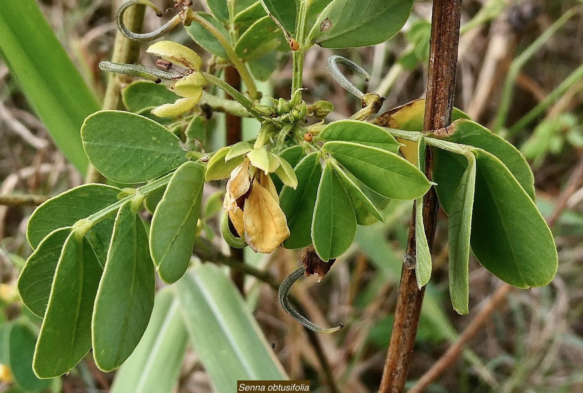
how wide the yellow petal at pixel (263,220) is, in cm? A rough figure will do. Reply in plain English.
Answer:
From the image, the width of the yellow petal at pixel (263,220) is estimated at 1 cm.
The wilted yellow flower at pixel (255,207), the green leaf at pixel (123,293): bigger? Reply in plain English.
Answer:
For the wilted yellow flower at pixel (255,207) versus the green leaf at pixel (123,293), the larger object is the green leaf.
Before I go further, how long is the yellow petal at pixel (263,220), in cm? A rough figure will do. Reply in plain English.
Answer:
Along its longest axis, the yellow petal at pixel (263,220) measures 2 cm.
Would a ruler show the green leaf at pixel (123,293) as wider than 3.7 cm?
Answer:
Nope.
